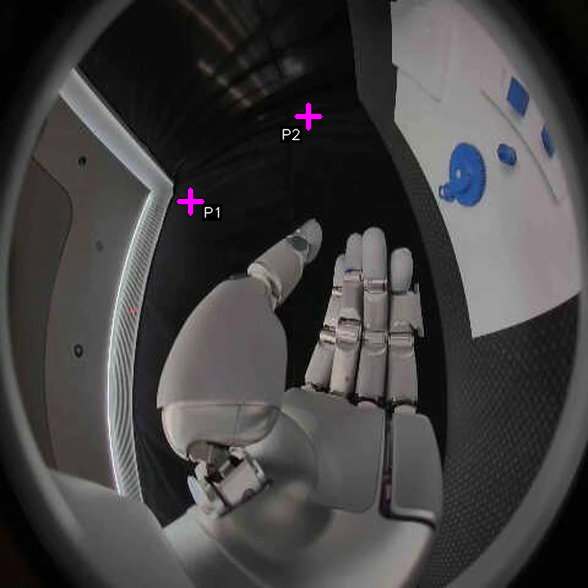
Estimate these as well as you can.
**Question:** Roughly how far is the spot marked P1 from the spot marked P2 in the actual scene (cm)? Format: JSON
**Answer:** {"result_cm": 108.3}

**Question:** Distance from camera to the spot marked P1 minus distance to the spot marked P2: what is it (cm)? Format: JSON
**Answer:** {"result_cm": 21.8}

